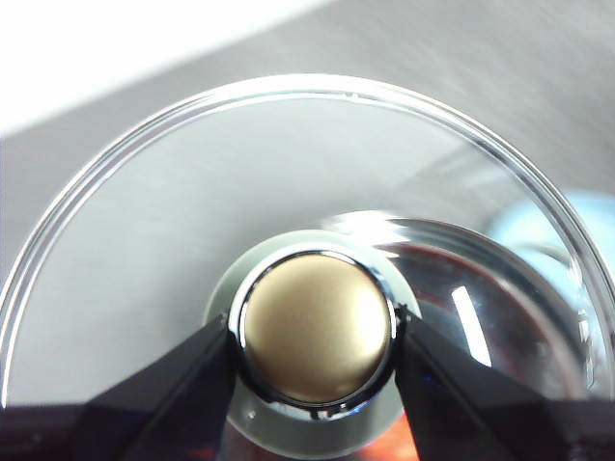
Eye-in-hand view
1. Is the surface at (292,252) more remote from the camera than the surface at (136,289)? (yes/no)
no
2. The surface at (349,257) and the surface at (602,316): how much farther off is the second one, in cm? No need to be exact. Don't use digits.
five centimetres
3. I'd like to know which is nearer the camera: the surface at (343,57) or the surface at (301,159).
the surface at (301,159)
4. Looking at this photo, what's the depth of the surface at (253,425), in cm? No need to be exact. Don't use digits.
eleven centimetres
